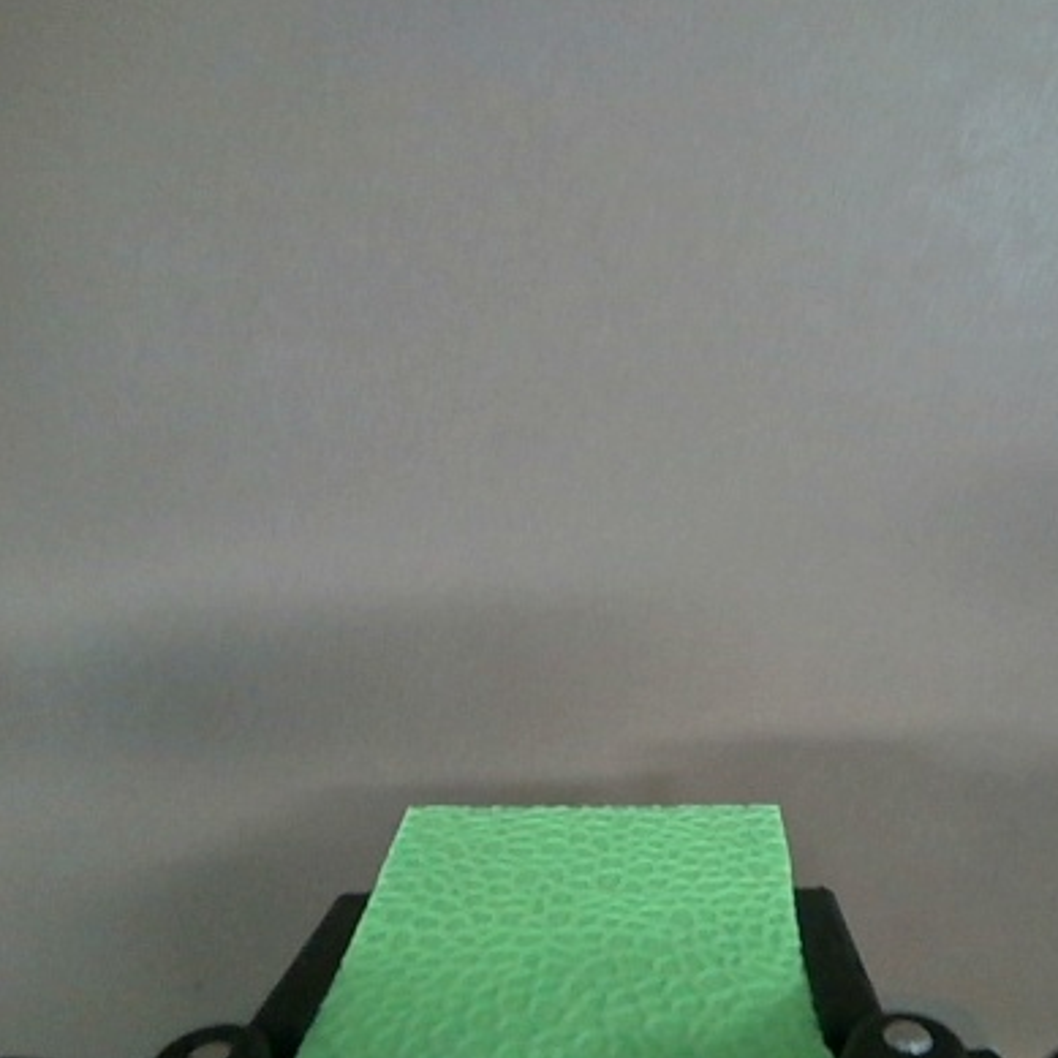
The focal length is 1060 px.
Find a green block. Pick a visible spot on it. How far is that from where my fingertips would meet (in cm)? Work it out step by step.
Where the fingertips would meet: pixel (586, 931), depth: about 16.4 cm
Green block: pixel (569, 1007), depth: about 12.0 cm
Forward = object depth - fingertip depth = 12.0 - 16.4 = -4.4 cm
Right of the fingertips: about 0.1 cm
Down from the fingertips: about -0.7 cm
Total distance = sqrt(forward^2 + right^2 + down^2) = sqrt((-4.4)^2 + 0.1^2 + (-0.7)^2) = 4.5 cm
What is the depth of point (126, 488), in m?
0.23
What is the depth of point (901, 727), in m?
0.23
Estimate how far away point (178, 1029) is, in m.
0.25
